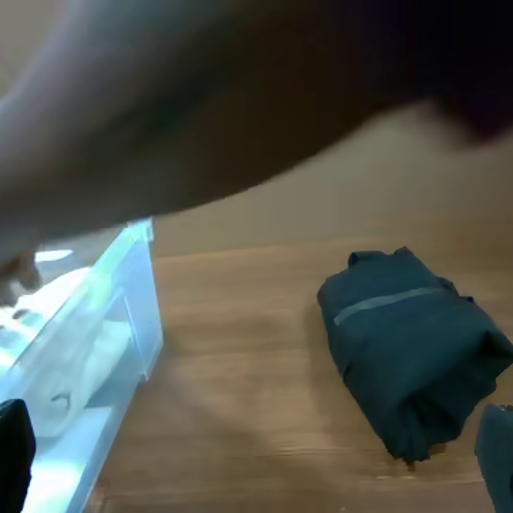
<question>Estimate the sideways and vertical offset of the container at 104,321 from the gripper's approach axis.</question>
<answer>left: 0.117 metres; down: 0.108 metres</answer>
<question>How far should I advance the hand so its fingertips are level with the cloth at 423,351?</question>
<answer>0.169 metres</answer>
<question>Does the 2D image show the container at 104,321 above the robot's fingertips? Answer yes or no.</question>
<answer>yes</answer>
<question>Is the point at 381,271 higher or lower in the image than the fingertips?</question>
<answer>higher</answer>
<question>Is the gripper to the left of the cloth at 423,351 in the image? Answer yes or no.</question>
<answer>yes</answer>
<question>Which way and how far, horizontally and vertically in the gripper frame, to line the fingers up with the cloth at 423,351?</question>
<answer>right: 0.098 metres; down: 0.105 metres</answer>
